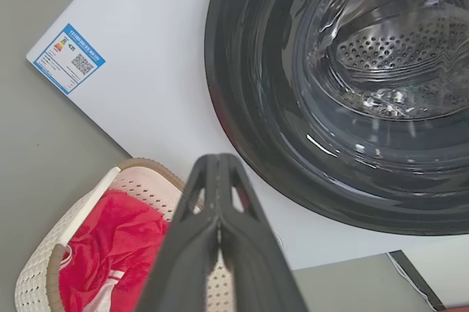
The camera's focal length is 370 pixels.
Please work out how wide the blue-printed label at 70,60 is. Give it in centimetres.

6.8cm.

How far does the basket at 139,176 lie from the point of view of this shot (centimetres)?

51.8cm.

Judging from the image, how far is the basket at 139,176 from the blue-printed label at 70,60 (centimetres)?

20.1cm.

